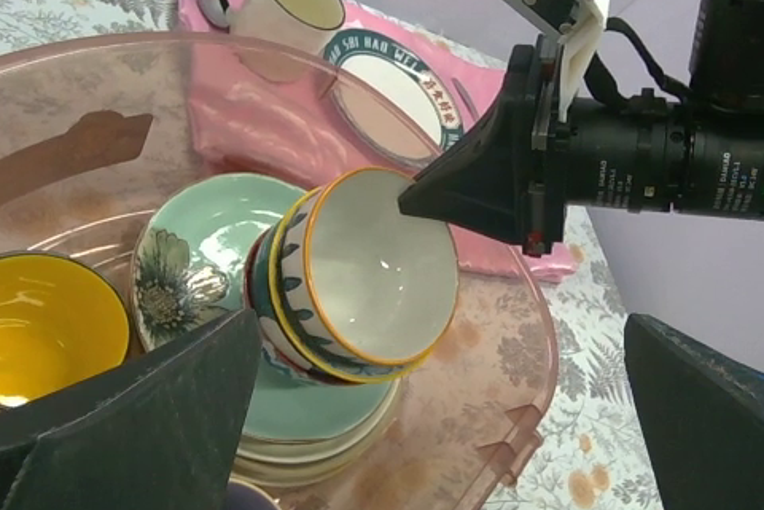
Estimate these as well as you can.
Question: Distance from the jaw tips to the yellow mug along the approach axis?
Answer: It's 11.8 centimetres.

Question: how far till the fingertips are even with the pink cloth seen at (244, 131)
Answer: I'd say 29.2 centimetres.

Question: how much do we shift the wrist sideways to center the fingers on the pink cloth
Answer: I'd say 15.4 centimetres left.

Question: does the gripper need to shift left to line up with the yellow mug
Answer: yes

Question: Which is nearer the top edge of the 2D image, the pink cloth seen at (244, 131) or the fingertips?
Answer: The pink cloth seen at (244, 131) is nearer the top of the 2D image than the fingertips.

